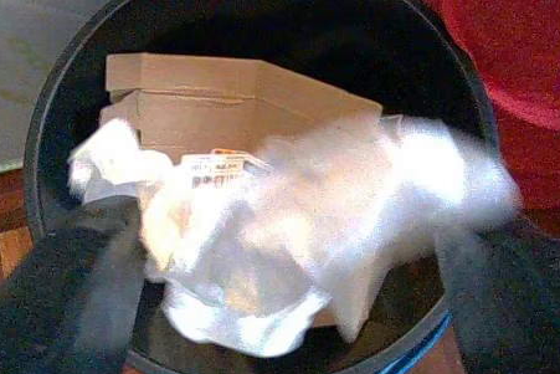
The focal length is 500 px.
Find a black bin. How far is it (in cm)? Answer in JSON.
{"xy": [301, 11], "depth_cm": 38.8}
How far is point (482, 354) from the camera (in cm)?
8.1
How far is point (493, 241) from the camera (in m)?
0.078
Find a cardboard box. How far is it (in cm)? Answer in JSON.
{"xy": [190, 104], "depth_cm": 40.1}
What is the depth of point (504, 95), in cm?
33.5
